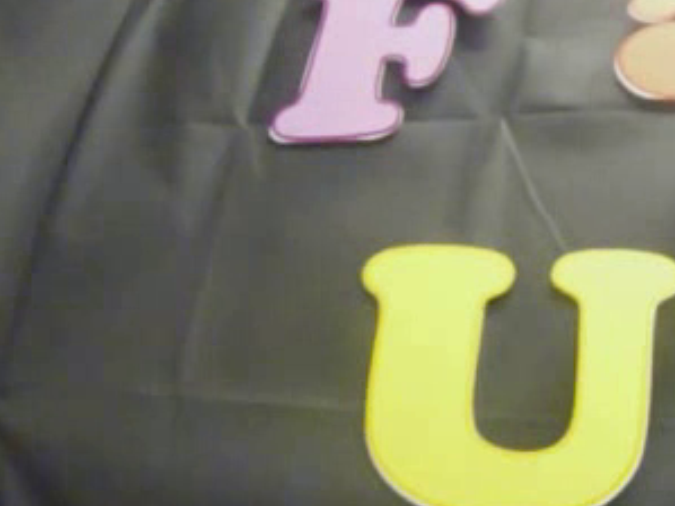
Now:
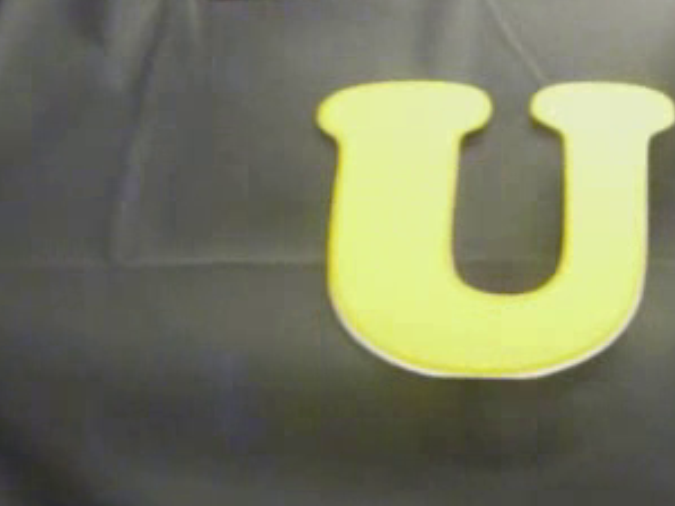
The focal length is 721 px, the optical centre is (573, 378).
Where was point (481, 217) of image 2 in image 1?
[502, 378]
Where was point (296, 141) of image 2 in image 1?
[342, 296]
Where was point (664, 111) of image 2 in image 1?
[673, 279]
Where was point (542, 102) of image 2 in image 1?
[561, 270]
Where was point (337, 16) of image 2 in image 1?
[382, 172]
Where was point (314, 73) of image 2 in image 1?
[361, 228]
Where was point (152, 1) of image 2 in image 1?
[220, 144]
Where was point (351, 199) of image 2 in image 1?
[387, 356]
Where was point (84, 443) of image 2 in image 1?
out of view
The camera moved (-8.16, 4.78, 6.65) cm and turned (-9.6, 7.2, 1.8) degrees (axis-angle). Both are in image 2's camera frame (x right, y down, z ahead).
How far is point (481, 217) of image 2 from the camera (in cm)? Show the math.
In image 1: (502, 378)
Lens distortion: too large to triangulate
Depth by eye ≈ 69.3 cm
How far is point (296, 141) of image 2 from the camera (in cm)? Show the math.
In image 1: (342, 296)
Lens distortion: too large to triangulate
Depth by eye ≈ 67.0 cm
